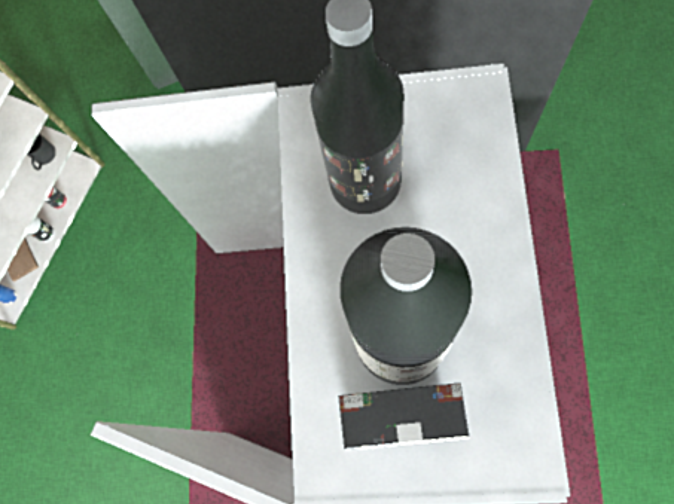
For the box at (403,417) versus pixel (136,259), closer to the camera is the box at (403,417).
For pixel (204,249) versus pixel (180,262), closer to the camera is pixel (204,249).
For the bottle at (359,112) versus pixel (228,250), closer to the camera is the bottle at (359,112).
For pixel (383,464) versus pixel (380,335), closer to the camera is pixel (380,335).
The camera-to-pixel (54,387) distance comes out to two hundred twenty centimetres.
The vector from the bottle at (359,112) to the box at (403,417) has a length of twenty-three centimetres.
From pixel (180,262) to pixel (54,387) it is fifty-seven centimetres.
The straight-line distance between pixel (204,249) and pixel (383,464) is eighty centimetres.
